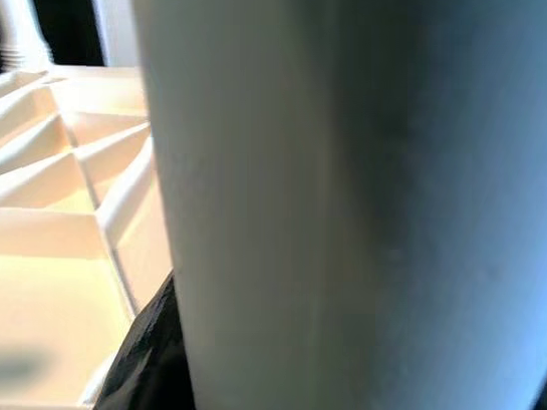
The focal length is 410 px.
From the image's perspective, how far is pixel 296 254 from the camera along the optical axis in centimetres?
5.1

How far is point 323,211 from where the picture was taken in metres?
0.048

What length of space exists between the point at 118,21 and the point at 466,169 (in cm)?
64.1

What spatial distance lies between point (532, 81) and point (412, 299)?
2.9cm

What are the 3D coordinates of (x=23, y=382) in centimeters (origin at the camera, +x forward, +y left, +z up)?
(18.4, 11.2, -8.0)

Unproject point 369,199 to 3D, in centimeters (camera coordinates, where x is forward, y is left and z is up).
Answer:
(4.7, -1.1, 0.1)

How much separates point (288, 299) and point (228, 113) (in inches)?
0.99

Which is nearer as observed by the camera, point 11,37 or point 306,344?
point 306,344

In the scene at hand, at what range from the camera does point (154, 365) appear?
0.205 feet

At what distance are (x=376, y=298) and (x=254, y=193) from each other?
0.067 ft

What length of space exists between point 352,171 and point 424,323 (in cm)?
2.3

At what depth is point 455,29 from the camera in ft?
0.132

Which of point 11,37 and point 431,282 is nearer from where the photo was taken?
point 431,282

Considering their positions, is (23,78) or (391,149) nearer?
(391,149)

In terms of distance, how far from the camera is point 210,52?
4.7cm

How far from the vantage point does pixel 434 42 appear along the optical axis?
4.0 centimetres

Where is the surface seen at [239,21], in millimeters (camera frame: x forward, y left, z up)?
(44, 4, 20)

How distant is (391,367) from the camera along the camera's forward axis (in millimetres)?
56

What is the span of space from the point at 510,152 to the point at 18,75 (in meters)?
0.536

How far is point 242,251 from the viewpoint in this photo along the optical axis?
0.054 m

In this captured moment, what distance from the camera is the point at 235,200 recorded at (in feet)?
0.170
